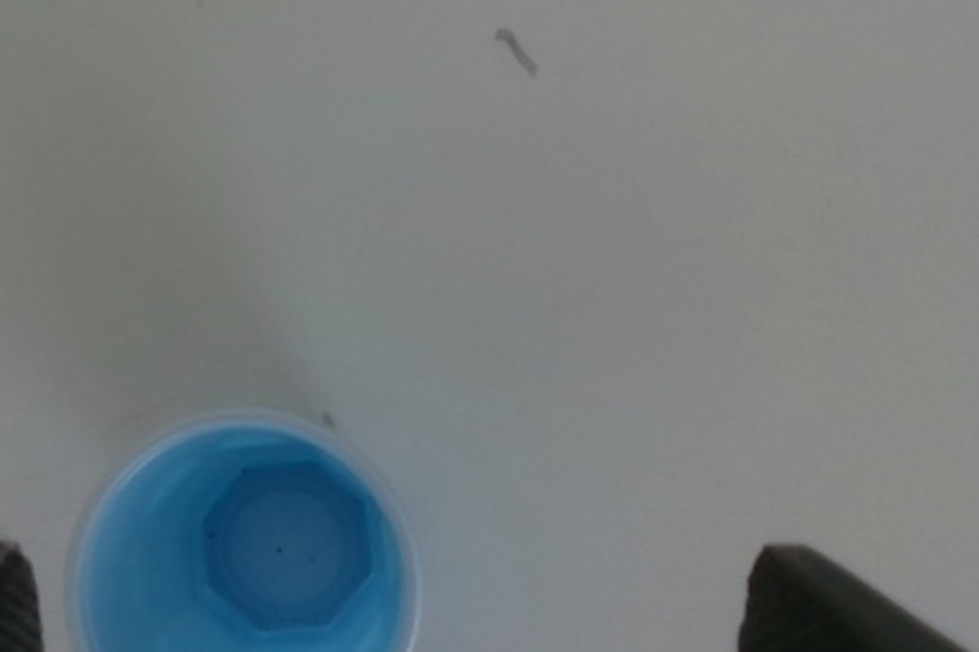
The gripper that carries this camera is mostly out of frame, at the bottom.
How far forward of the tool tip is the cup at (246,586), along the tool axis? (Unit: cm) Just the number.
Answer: 17.1
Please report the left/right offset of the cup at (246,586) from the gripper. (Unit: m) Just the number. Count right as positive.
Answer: -0.030
